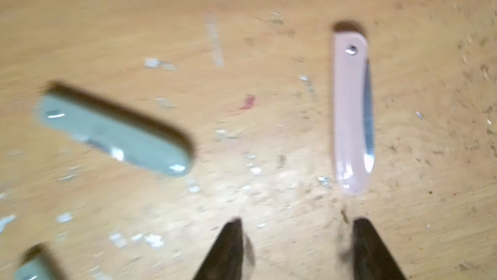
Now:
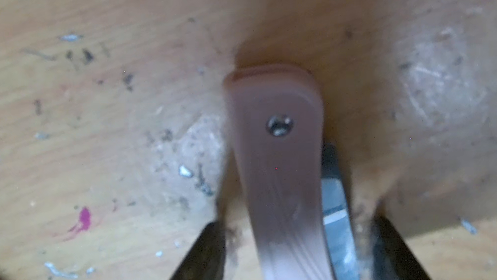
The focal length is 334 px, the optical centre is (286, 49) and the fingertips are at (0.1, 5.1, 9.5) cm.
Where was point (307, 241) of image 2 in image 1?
[354, 105]
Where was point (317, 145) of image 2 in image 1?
[364, 60]
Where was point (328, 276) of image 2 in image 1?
[361, 122]
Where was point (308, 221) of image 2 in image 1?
[356, 93]
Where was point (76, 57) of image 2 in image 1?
[275, 22]
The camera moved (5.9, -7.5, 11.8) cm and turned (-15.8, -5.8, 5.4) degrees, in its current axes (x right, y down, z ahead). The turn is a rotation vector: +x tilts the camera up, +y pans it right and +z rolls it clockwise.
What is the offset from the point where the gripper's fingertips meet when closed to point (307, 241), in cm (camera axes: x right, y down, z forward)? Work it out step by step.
Same point in image 1: (354, 105)
Lens distortion: small
Without the rotation = (354, 105) rotated by (15.8, 5.8, -5.4) degrees = (390, 4)
Disparity in y = 4 − 241 = -237 px
Pixels from centre = 4 − 49 = -45 px
Depth = (focal length × move down − pixels from centre × move ahead) / disparity = (334 × (-7.5) − (-45) × 11.8) / (-237) = (-2505 − (-531)) / (-237) = -1974 / (-237) = 8.3 cm
Right of the camera ≈ 0.5 cm
Down from the camera ≈ 4.5 cm
Offset = (right, down, depth) − fingertips = (0.5, 4.5, 8.3) − (0.1, 5.1, 9.5) = (0.4, -0.6, -1.2) cm
Would closing now pinch that exact spot? maybe
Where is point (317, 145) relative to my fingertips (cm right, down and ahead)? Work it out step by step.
Same point in image 1: (364, 60)
Lens distortion: small
Without the rotation = (364, 60) rotated by (15.8, 5.8, -5.4) degrees = (400, -44)
Disparity in y = -44 − 145 = -189 px
Pixels from centre = -44 − 49 = -93 px
Depth = (focal length × move down − pixels from centre × move ahead) / disparity = (334 × (-7.5) − (-93) × 11.8) / (-189) = (-2505 − (-1097.4)) / (-189) = -1407.6 / (-189) = 7.4 cm
Right of the camera = (x − centre x) × depth / focal length = (317 − 286) × 7.4 / 334 = 0.7 cm
Down from the camera = (y − centre y) × depth / focal length = (145 − 49) × 7.4 / 334 = 2.1 cm
Offset = (right, down, depth) − fingertips = (0.7, 2.1, 7.4) − (0.1, 5.1, 9.5) = (0.6, -3.0, -2.1) cm
Would closing now pinch that exact spot? no
